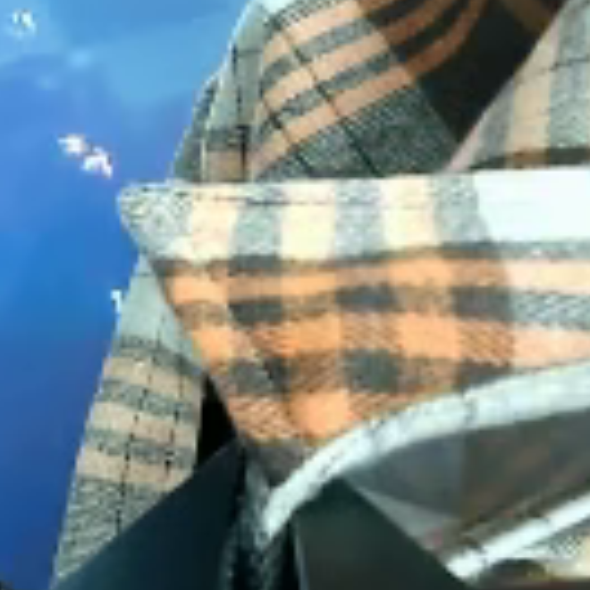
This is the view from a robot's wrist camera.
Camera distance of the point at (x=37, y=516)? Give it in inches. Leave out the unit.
12.1
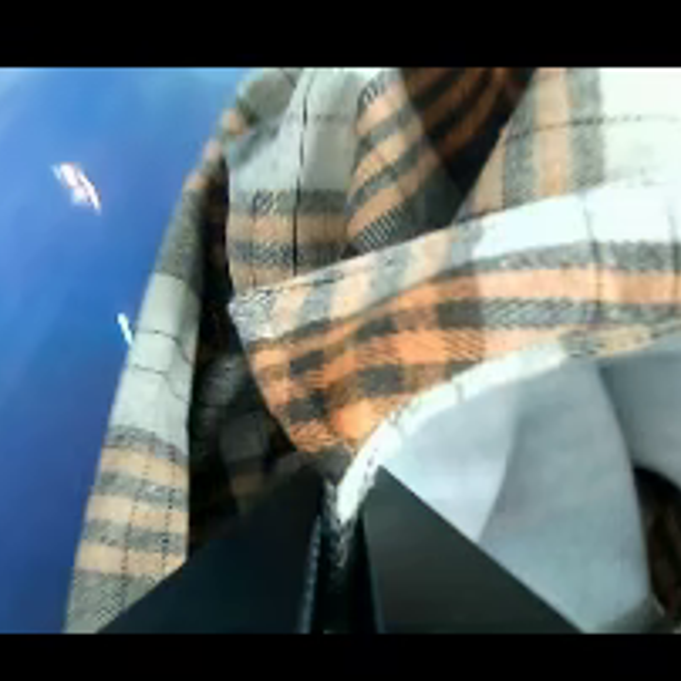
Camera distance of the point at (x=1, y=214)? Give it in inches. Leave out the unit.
9.1
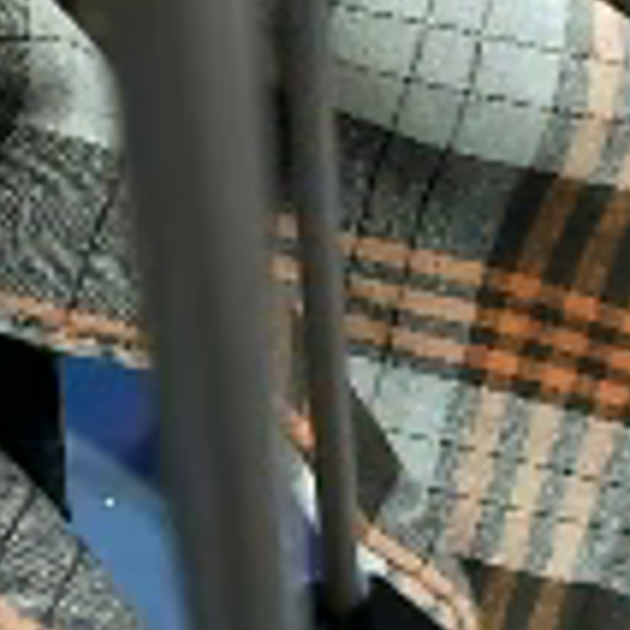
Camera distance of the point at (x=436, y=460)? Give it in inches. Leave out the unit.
13.8
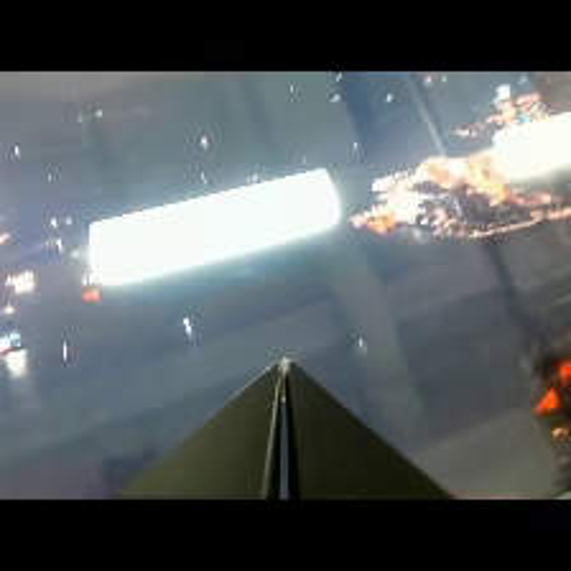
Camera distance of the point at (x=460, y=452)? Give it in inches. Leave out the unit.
19.4
